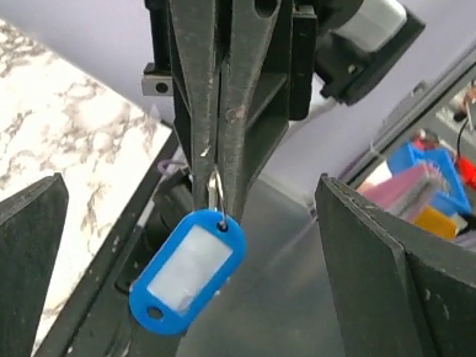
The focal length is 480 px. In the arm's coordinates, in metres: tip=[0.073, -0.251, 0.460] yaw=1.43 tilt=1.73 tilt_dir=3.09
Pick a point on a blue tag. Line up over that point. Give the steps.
Blue tag: pixel (203, 251)
Spot straight below the gripper: below the picture
Offset right in the picture ≈ 0.009 m
Offset up in the picture ≈ -0.014 m (measured parallel to the ground, though from here the point appears above the landing spot)
Picture right, in the arm's axes = (cos(yaw), sin(yaw)) = (cos(1.43), sin(1.43)) = (0.140, 0.990)
Picture up, in the arm's axes = (-sin(yaw), cos(yaw)) = (-0.990, 0.140)
Move = offset right · picture right + offset up · picture up = 0.009 · (0.140, 0.990) + (-0.014) · (-0.990, 0.140) = (0.015, 0.007) m
Goal = tip + move = (0.073, -0.251) + (0.015, 0.007) = (0.088, -0.244) m
Length of the move = √(0.015² + 0.007²) = 0.017 m
Lined up before moving (within 0.02 m)? 0.017 < 0.02, so yes
